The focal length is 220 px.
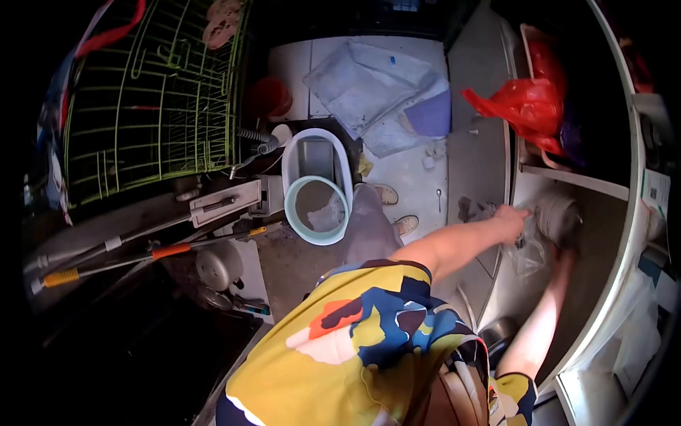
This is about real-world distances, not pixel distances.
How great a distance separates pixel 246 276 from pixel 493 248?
1.463m

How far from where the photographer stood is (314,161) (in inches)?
43.51

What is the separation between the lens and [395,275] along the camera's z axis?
228 mm

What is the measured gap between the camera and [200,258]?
3.850ft

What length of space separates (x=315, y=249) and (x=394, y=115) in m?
0.920

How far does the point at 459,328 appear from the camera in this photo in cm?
20.1

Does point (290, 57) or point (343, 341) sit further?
point (290, 57)

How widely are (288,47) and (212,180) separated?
981 mm

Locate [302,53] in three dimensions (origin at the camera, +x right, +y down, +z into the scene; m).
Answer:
(-0.305, -1.029, 1.003)

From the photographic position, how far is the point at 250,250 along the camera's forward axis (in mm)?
1308

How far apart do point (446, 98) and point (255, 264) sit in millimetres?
1519

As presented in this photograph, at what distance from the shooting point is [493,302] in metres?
0.538

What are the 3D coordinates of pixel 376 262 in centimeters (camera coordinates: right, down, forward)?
(2.7, 4.5, 24.3)

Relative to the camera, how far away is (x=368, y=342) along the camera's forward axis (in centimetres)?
15.1

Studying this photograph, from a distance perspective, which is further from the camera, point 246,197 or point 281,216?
point 281,216

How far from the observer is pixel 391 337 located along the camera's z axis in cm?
16.4

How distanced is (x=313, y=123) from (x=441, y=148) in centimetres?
70.2

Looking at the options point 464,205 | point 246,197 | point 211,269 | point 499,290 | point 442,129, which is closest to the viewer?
point 499,290

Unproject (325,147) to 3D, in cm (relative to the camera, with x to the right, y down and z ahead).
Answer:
(-13.4, -37.4, 104.4)

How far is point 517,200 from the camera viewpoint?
0.446m

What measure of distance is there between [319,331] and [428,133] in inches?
45.14

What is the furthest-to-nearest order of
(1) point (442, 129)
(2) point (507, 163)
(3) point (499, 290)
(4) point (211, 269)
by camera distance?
(4) point (211, 269)
(1) point (442, 129)
(3) point (499, 290)
(2) point (507, 163)

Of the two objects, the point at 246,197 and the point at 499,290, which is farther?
the point at 246,197
